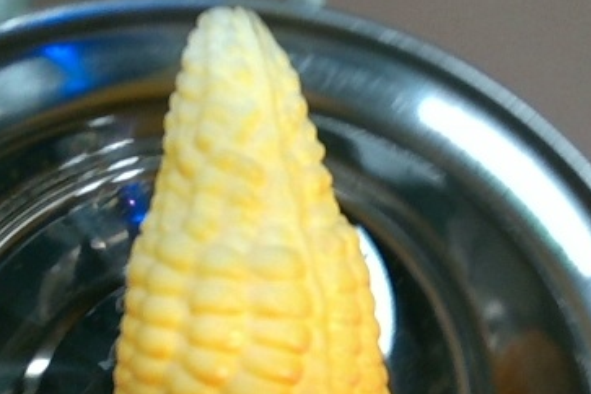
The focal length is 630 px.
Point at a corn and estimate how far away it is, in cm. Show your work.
Location: (246, 376)
Edge pixels: (118, 340), (376, 340)
Span in pixels = 376 − 118 = 258 px
True span ≈ 4.0 cm
Depth = focal length × true span / span in pixels = 630 × 4.0 / 258 = 9.8 cm
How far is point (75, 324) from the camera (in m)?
0.223
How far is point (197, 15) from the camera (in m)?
0.134
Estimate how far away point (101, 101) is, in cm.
14.5
